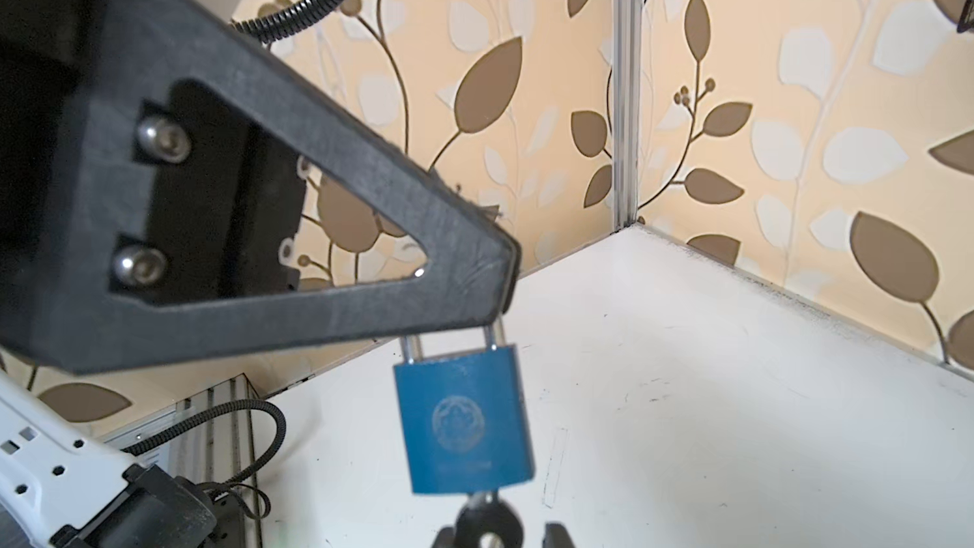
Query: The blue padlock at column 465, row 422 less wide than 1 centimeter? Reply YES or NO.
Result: NO
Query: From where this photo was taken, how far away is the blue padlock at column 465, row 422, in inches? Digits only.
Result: 3
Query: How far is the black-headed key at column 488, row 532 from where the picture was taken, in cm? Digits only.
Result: 8
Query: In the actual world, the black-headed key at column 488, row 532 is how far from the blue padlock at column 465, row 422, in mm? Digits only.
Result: 20
